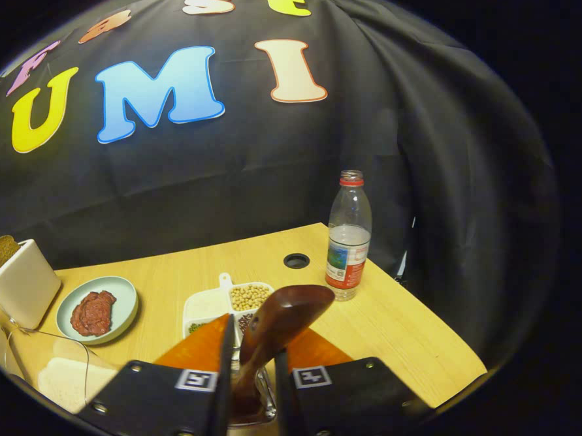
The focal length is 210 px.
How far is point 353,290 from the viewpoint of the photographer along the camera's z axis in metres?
0.31

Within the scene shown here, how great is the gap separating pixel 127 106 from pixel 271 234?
0.55m

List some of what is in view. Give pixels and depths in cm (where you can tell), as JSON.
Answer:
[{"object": "desk", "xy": [390, 320], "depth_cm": 25.1}, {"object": "plate", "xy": [126, 301], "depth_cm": 26.4}, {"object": "glass chopstick holder", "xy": [253, 405]}, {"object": "wooden spoon", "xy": [279, 327], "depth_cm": 7.2}, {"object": "water bottle", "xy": [349, 239]}]

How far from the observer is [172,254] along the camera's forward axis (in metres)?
0.46

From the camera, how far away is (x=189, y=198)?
1.522 feet

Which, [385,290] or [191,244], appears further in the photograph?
[191,244]

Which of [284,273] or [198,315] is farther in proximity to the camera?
[284,273]

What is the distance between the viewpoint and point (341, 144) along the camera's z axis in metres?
0.58

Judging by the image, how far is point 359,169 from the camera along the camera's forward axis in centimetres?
61.8

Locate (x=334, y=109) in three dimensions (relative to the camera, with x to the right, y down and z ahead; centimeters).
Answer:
(14.5, -36.0, 54.1)

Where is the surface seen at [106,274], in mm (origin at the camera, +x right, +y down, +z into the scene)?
(-446, 158, 349)

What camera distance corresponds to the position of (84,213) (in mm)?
350

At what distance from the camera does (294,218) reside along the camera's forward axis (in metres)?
0.59

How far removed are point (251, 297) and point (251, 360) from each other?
22.0 cm

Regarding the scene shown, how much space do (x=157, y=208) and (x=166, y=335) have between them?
352 millimetres

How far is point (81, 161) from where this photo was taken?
311mm

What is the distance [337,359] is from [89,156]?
0.63 meters

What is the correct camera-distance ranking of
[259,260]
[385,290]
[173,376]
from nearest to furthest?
[173,376] < [385,290] < [259,260]
